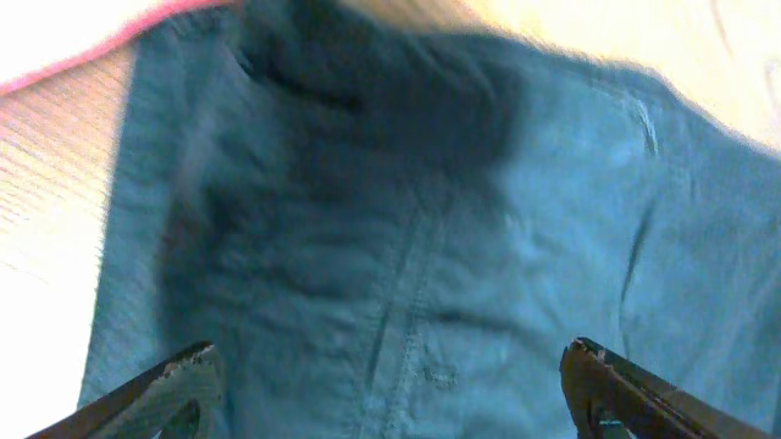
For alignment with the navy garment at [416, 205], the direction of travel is right.
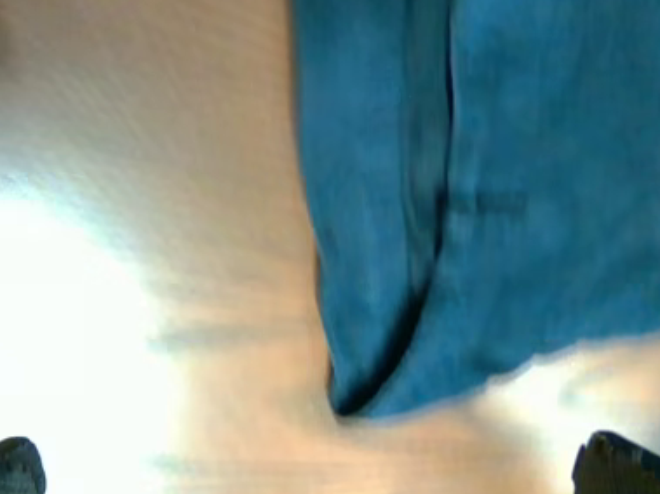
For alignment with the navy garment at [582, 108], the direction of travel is right.
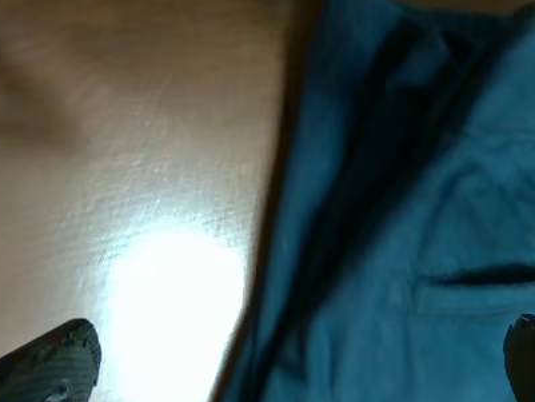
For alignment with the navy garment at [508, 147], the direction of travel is right.
